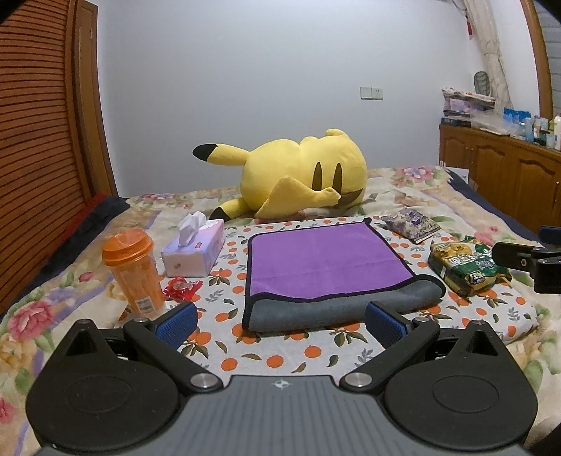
Measured from the camera, point [207, 88] is 1500 mm away.
The camera depth at the orange-and-white cloth at [315, 354] is 303 mm.
Depth-wise, of point [99, 101] and the red wrapper at [180, 289], the nearer is the red wrapper at [180, 289].
